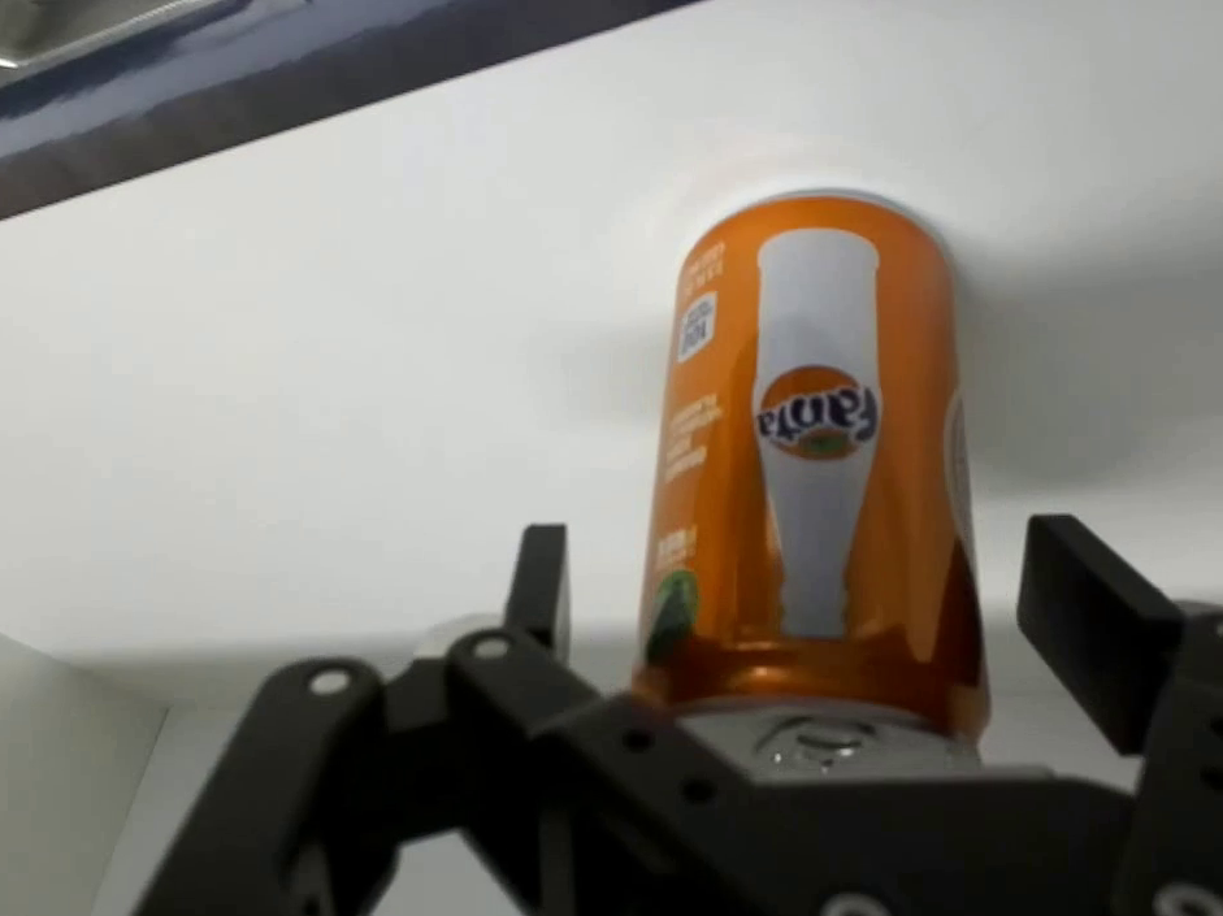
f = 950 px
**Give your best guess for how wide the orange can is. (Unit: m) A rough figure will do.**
~0.05 meters

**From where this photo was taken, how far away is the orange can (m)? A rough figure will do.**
~0.15 meters

